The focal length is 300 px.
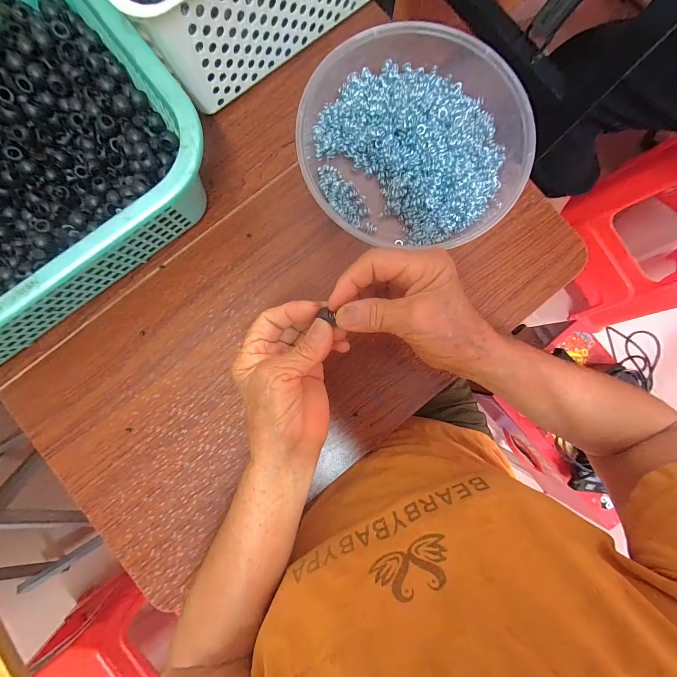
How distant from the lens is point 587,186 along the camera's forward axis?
532 mm

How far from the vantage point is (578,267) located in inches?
12.75

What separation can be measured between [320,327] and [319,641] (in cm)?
19.4

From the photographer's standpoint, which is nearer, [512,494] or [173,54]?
[512,494]

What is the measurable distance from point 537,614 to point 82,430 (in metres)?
0.394

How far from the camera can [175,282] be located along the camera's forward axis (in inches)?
12.45

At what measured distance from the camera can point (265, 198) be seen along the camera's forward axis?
12.87 inches

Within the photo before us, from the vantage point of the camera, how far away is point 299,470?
216mm

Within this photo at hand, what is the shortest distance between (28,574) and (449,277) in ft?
3.841

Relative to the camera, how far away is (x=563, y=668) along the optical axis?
0.136 m

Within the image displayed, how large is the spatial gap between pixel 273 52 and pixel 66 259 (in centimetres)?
28.4

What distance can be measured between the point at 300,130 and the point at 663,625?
41.1 cm

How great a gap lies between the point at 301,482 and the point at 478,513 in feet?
0.423

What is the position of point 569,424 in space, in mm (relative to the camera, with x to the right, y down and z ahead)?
(188, 70, 245)

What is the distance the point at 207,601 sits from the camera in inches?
8.98

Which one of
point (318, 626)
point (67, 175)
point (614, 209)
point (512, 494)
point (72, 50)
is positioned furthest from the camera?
point (614, 209)

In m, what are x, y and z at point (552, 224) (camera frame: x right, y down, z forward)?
(0.231, -0.123, 0.326)

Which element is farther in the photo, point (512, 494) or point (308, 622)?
point (512, 494)

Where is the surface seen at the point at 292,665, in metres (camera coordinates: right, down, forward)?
(-0.028, 0.196, 0.180)

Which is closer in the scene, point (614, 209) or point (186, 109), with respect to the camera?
point (186, 109)

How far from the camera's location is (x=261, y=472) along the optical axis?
20.8 centimetres

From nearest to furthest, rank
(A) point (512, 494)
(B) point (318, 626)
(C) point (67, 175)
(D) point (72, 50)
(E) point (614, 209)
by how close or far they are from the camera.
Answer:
1. (B) point (318, 626)
2. (A) point (512, 494)
3. (D) point (72, 50)
4. (C) point (67, 175)
5. (E) point (614, 209)

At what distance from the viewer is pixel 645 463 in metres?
0.232
